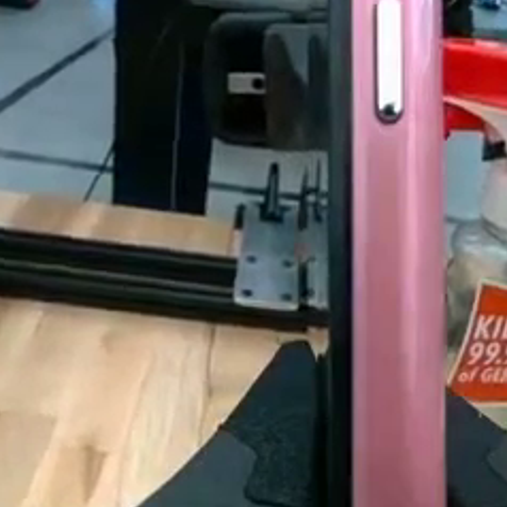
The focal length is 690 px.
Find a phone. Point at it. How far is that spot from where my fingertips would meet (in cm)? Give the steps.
Where the fingertips would meet: at (346, 378), depth ≈ 11.0 cm
Phone: at (388, 499), depth ≈ 6.0 cm
Ahead = object depth - fingertip depth = 6.0 - 11.0 = -5.0 cm
Right of the fingertips ≈ -0.1 cm
Down from the fingertips ≈ 0.2 cm
Distance = √(ahead² + right² + down²) = √((-5.0)² + (-0.1)² + 0.2²) = 5.0 cm
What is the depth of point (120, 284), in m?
0.54
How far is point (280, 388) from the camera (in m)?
0.09
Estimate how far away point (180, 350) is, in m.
0.51
